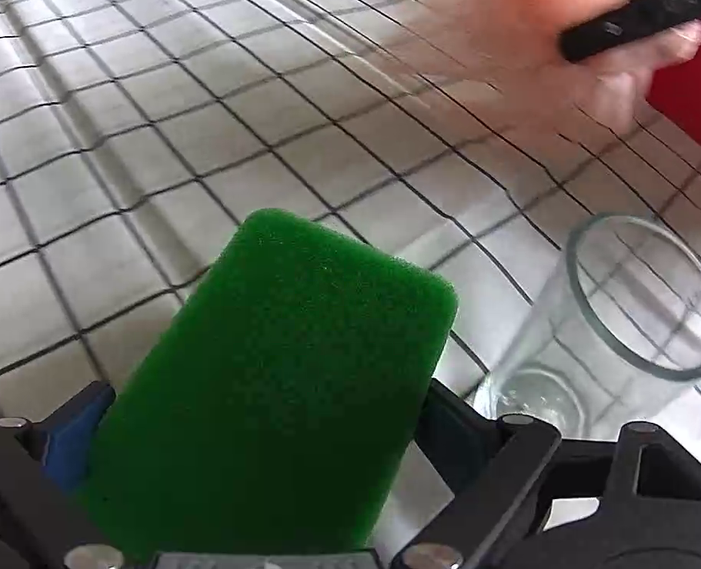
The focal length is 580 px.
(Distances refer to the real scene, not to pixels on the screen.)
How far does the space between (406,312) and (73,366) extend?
11.0cm

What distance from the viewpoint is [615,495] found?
7.2 centimetres

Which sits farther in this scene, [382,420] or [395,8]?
[395,8]

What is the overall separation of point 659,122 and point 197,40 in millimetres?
296

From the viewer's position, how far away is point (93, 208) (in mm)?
213

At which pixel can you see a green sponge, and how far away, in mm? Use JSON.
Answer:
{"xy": [278, 387], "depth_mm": 127}

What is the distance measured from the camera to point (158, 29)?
0.994 feet

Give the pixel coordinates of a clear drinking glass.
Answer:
(625, 325)

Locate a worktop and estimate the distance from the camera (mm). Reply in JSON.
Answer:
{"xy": [40, 171], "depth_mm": 221}

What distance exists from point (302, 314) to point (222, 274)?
2.2cm

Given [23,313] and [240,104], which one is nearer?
[23,313]

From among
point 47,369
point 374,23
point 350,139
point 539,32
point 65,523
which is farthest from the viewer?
point 374,23

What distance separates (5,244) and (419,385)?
16.7 centimetres

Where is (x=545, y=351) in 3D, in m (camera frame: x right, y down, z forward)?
(0.051, 0.018, 0.143)

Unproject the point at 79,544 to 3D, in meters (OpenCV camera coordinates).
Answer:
(-0.031, 0.032, 0.058)

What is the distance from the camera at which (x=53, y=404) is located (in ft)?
0.53

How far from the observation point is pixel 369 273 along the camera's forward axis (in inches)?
5.63

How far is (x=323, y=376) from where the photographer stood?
0.13m

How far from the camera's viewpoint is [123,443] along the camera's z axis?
115 millimetres

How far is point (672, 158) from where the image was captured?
1.001 feet
